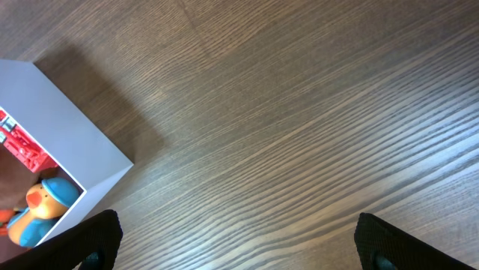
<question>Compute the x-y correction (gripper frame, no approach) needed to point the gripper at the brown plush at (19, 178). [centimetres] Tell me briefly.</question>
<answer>It's 26.8 cm left and 10.1 cm down.</answer>
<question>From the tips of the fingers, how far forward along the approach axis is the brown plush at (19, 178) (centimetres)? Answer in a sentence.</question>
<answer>Along the gripper's pointing direction, the brown plush at (19, 178) lies ahead of the fingertips by 17.1 cm.</answer>
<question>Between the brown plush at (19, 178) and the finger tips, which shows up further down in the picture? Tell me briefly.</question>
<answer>The finger tips are further down in the picture.</answer>
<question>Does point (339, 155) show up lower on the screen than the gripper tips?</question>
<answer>No.</answer>
